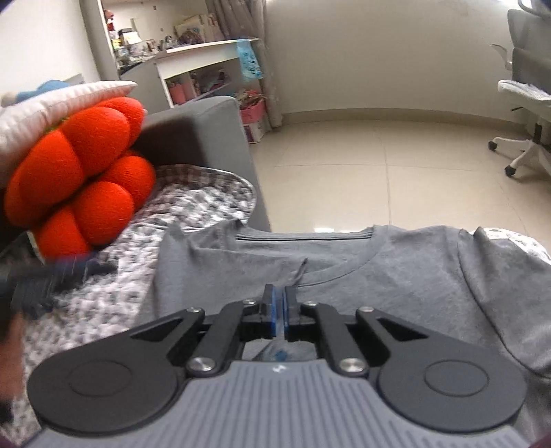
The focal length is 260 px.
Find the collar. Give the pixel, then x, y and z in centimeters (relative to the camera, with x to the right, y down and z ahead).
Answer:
[341, 274], at (6.4, 4.5, 24.5)

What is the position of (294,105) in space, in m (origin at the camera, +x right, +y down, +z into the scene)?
(0.139, -0.974, 1.856)

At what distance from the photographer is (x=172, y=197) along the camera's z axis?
47.4 cm

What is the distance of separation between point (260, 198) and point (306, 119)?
4.632 feet

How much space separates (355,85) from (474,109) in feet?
3.12

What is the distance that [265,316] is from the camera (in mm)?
98

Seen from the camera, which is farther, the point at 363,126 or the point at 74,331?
the point at 363,126

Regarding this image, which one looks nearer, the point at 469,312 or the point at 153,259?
the point at 469,312

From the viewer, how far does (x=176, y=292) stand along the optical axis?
257 millimetres

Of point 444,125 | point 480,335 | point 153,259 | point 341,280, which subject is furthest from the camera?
point 444,125

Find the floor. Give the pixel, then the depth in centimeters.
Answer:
(379, 172), 116.0 centimeters

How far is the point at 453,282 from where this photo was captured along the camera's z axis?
0.652 feet

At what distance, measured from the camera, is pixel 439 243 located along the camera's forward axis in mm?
242

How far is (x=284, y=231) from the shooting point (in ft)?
3.26

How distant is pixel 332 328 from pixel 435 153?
149.0 cm

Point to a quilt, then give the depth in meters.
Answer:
(103,303), 0.267 meters

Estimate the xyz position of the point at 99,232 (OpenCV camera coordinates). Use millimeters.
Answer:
(-311, 6, 372)

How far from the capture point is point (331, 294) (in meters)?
0.23

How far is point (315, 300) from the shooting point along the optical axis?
8.97 inches

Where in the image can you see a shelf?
[207, 69]

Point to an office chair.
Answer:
(523, 103)

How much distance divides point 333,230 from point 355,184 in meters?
0.32

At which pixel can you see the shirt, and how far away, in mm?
[396,276], 226 mm
